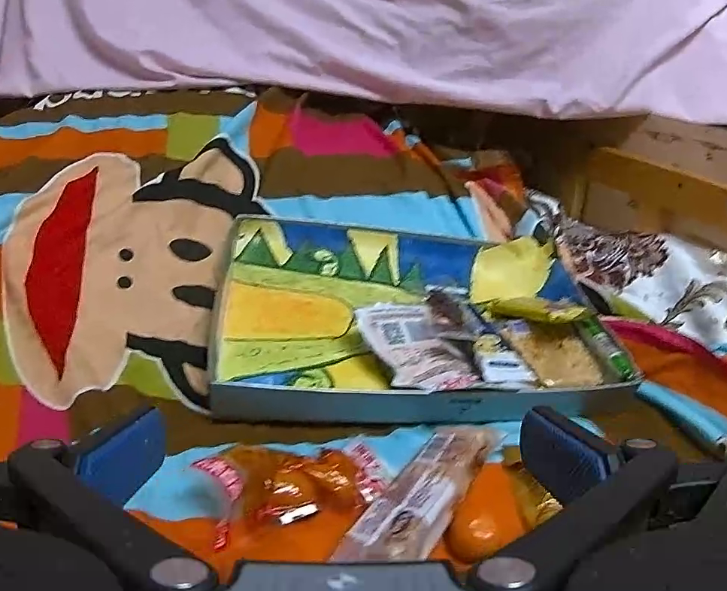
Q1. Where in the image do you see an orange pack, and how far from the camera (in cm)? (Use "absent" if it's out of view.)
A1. (295, 487), 31.2 centimeters

